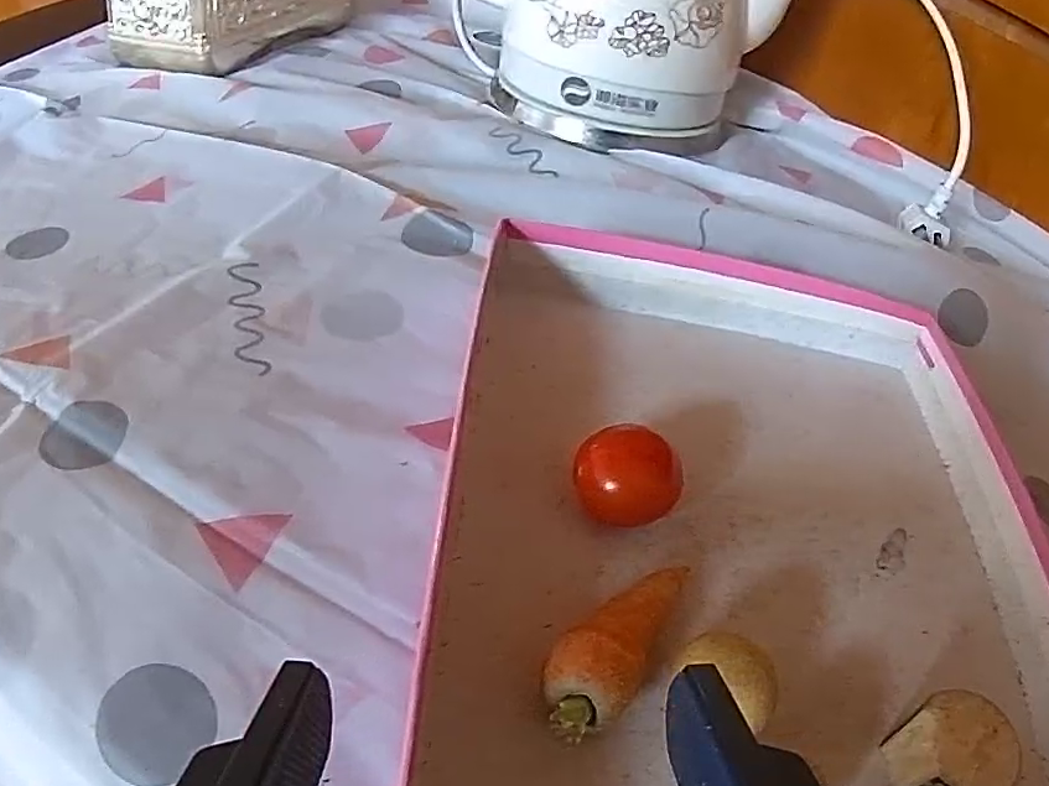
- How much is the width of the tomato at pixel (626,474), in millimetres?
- roughly 30 millimetres
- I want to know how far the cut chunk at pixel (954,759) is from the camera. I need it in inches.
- roughly 5.8 inches
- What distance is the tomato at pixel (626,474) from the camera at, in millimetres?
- roughly 200 millimetres
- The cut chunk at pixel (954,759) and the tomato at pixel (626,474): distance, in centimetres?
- roughly 11.3 centimetres
